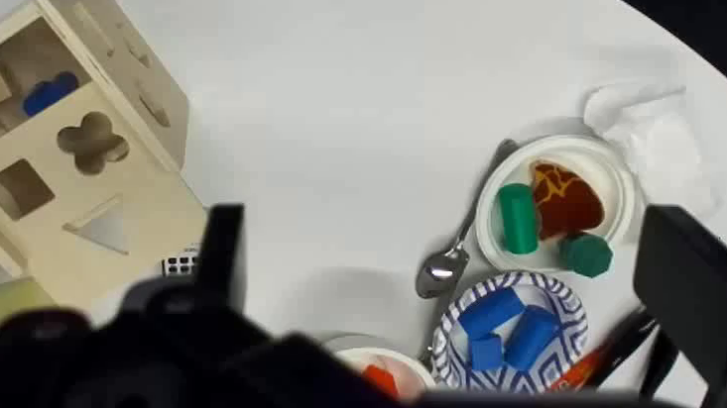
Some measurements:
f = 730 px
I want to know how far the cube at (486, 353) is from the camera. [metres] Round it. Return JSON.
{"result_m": 0.74}
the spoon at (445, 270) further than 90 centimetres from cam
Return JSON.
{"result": false}
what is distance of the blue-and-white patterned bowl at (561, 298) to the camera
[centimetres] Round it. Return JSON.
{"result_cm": 74}
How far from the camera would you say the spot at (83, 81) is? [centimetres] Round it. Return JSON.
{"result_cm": 55}
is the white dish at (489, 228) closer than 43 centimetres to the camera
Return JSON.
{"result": false}
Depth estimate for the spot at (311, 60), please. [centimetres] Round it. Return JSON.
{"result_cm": 60}
